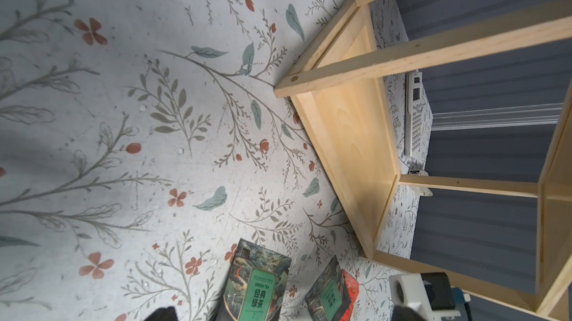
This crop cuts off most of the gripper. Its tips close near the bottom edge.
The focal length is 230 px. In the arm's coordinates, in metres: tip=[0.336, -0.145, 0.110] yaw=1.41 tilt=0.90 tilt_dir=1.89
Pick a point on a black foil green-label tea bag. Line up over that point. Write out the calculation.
Black foil green-label tea bag: pixel (257, 276)
Where the gripper would land: (176, 256)
Gap right in the picture ≈ 0.073 m
Gap up in the picture ≈ -0.039 m
Picture right, in the arm's axes = (cos(yaw), sin(yaw)) = (cos(1.41), sin(1.41)) = (0.160, 0.987)
Picture up, in the arm's axes = (-sin(yaw), cos(yaw)) = (-0.987, 0.160)
Move = gap right × picture right + gap up × picture up = 0.073 × (0.160, 0.987) + (-0.039) × (-0.987, 0.160) = (0.050, 0.066) m
Goal = tip + move = (0.336, -0.145) + (0.050, 0.066) = (0.386, -0.079) m
Length of the move = √(0.050² + 0.066²) = 0.083 m
Lined up to begin with (within 0.02 m)? 0.083 ≥ 0.02, so no
